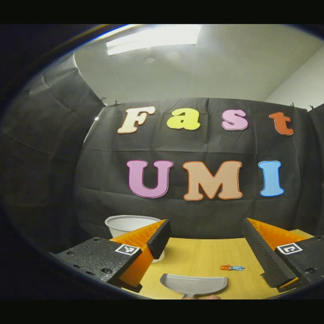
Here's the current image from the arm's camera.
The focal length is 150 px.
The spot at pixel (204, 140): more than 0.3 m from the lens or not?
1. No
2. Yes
2
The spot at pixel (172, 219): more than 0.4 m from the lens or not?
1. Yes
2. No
1
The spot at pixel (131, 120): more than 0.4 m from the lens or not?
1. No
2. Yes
2
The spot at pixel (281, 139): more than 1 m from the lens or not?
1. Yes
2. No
2
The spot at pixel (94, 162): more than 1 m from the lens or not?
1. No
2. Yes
1
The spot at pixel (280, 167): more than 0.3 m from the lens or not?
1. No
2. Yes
2
